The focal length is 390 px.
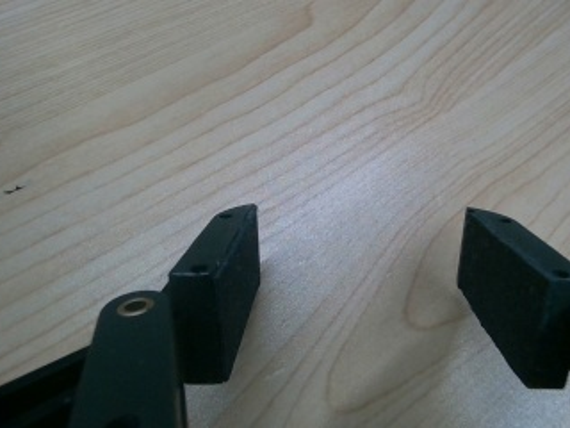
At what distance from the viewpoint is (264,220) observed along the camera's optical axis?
0.12 metres

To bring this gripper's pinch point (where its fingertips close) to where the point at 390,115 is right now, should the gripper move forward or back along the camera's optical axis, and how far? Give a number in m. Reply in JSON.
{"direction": "forward", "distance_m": 0.029}

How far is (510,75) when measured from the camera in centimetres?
15.2

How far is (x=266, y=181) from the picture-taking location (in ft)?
0.41

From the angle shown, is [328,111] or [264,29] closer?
[328,111]

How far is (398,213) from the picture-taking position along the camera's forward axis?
119 millimetres

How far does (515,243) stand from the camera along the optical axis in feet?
0.24

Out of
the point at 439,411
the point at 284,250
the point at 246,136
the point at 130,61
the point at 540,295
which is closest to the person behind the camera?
the point at 540,295

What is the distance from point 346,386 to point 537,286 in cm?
5.1

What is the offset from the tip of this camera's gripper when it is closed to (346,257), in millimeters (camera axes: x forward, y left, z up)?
(0, 3, -5)

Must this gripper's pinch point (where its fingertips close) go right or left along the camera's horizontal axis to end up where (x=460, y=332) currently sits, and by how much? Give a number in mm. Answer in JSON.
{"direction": "right", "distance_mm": 26}

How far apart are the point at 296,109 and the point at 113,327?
0.332ft

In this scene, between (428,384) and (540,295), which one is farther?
(428,384)

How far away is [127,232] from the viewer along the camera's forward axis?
118 millimetres

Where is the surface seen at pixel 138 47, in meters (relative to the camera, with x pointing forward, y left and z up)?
(0.161, 0.058, 0.067)

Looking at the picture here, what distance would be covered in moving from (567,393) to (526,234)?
4.9 cm

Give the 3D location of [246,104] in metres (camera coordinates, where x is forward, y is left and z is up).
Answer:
(0.144, 0.014, 0.040)

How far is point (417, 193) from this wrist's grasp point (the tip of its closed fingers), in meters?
0.03

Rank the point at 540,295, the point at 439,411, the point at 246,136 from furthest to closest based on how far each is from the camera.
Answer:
the point at 246,136, the point at 439,411, the point at 540,295

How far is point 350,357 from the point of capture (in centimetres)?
9.7

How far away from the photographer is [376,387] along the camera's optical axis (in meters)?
0.09

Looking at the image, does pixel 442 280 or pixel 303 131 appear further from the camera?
pixel 303 131

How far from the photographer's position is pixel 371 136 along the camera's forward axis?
13.5cm

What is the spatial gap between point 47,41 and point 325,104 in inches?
4.48

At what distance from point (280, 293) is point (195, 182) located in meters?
0.05

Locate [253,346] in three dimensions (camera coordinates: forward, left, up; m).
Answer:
(0.100, 0.008, -0.034)
